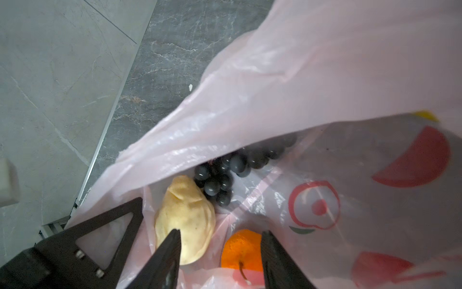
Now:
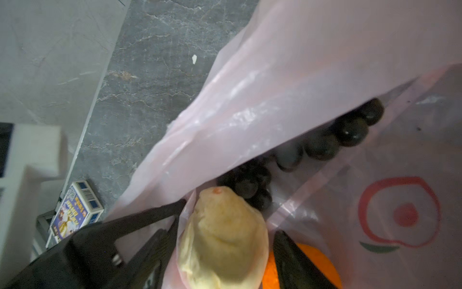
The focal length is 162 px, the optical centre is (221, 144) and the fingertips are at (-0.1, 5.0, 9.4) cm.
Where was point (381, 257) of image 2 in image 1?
[303, 237]
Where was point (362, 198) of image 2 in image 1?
[291, 196]
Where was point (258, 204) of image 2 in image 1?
[219, 200]
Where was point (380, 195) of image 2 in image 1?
[302, 194]
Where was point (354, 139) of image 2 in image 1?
[276, 155]
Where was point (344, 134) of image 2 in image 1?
[270, 152]
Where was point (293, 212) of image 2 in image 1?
[249, 208]
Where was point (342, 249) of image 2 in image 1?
[279, 234]
